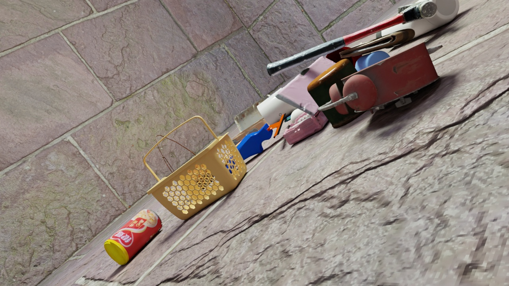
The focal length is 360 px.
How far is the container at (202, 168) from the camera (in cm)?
77.1
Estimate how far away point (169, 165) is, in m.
0.989
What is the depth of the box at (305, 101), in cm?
74.8
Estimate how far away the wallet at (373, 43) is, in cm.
72.9
